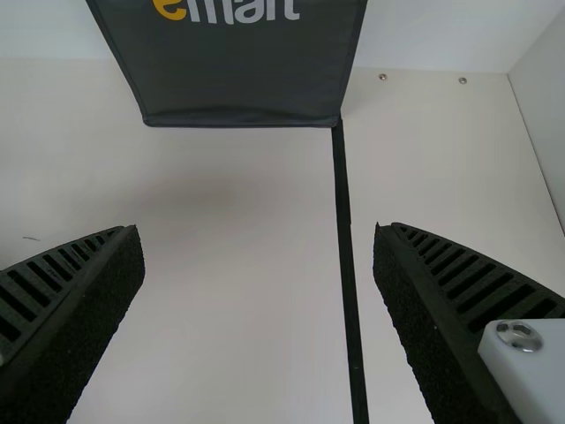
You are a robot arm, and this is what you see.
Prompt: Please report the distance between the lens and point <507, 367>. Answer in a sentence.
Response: From the lens, point <507, 367> is about 2.3 inches away.

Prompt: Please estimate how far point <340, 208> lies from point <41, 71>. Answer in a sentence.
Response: In the real scene, point <340, 208> and point <41, 71> are separated by 20.9 inches, point to point.

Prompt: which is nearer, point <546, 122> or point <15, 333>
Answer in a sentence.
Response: Looking at point <546, 122> and point <15, 333>, the camera sits closer to point <15, 333>.

